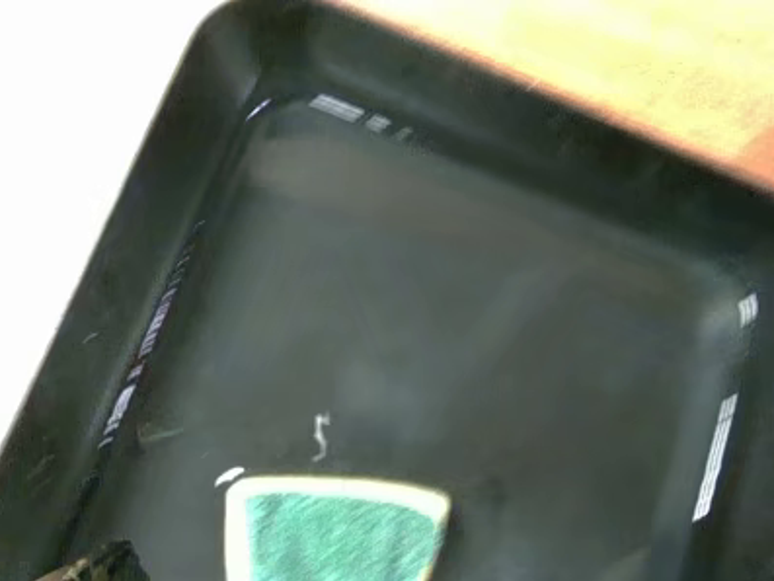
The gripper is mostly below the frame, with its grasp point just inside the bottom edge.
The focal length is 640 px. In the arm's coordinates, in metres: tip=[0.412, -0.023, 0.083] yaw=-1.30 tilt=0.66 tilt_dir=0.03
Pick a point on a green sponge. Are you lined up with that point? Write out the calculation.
Green sponge: pixel (332, 537)
Going straight down, the gripper lands at: (413, 533)
Error right in the image ≈ -0.020 m
Error up in the image ≈ -0.001 m
Image right, in the arm's axes = (cos(yaw), sin(yaw)) = (cos(-1.30), sin(-1.30)) = (0.267, -0.964)
Image up, in the arm's axes = (-sin(yaw), cos(yaw)) = (0.964, 0.267)
Move = error right · image right + error up · image up = -0.020 · (0.267, -0.964) + (-0.001) · (0.964, 0.267) = (-0.006, 0.019) m
Target = tip + move = (0.412, -0.023) + (-0.006, 0.019) = (0.406, -0.004) m
Length of the move = √((-0.006)² + 0.019²) = 0.01992 m
Lined up (within 0.02 m)? 0.01992 < 0.02, so yes
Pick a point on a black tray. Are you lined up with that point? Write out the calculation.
Black tray: pixel (410, 256)
Going straight down, the gripper lands at: (413, 533)
Error right in the image ≈ -0.001 m
Error up in the image ≈ 0.080 m
Image right, in the arm's axes = (cos(yaw), sin(yaw)) = (cos(-1.30), sin(-1.30)) = (0.267, -0.964)
Image up, in the arm's axes = (-sin(yaw), cos(yaw)) = (0.964, 0.267)
Move = error right · image right + error up · image up = -0.001 · (0.267, -0.964) + 0.080 · (0.964, 0.267) = (0.077, 0.022) m
Target = tip + move = (0.412, -0.023) + (0.077, 0.022) = (0.489, -0.001) m
Length of the move = √(0.077² + 0.022²) = 0.080 m
Lined up (within 0.02 m)? 0.080 ≥ 0.02, so no
